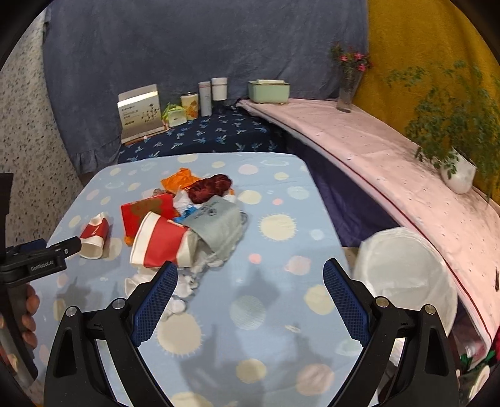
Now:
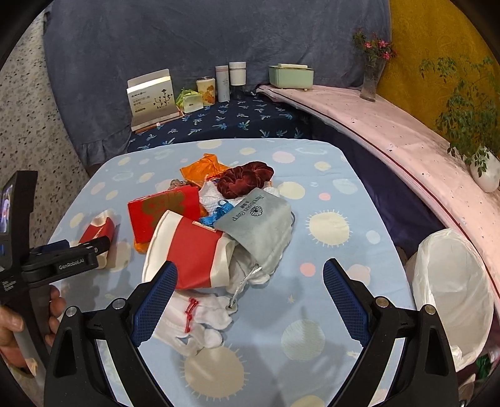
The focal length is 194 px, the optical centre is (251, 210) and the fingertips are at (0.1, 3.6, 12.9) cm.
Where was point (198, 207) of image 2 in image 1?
[172, 209]
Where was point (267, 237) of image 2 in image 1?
[220, 231]
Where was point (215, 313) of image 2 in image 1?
[180, 285]
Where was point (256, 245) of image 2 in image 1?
[211, 237]
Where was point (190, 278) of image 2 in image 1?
[162, 261]
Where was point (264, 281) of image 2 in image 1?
[218, 265]
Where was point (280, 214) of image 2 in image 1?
[230, 214]
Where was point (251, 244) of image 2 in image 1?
[207, 236]
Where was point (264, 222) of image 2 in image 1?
[217, 220]
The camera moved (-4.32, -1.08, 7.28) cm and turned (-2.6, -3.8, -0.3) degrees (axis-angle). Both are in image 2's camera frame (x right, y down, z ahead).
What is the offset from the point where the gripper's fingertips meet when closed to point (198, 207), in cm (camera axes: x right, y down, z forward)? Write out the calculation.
In image 1: (172, 209)
Lens distortion: too large to triangulate
Estimated depth ≈ 22.9 cm
Right of the camera ≈ -6.4 cm
Down from the camera ≈ -0.4 cm
Offset = (right, down, depth) - fingertips = (-6.4, -0.4, 22.9) - (0.1, 3.6, 12.9) = (-6.5, -4.0, 10.0) cm
Between the fingers? no
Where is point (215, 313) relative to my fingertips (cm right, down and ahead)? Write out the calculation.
In image 1: (180, 285)
Lens distortion: large, but it has little effect on this depth
Corrected for the turn = (180, 285) rotated by (2.6, 3.8, 0.3) degrees = (195, 273)
Parallax in y = 273 - 313 = -40 px
Pixels from centre = 273 - 210 = 63 px
Depth = (focal length * move down - pixels from centre * move ahead) / parallax = (194 * (-1.08) - 63 * 7.28) / (-40) = (-209.52 - 458.64) / (-40) = -668.16 / (-40) = 16.7 cm
Right of the camera ≈ -3.5 cm
Down from the camera ≈ 10.0 cm
Offset = (right, down, depth) - fingertips = (-3.5, 10.0, 16.7) - (0.1, 3.6, 12.9) = (-3.6, 6.4, 3.8) cm
Between the fingers? no
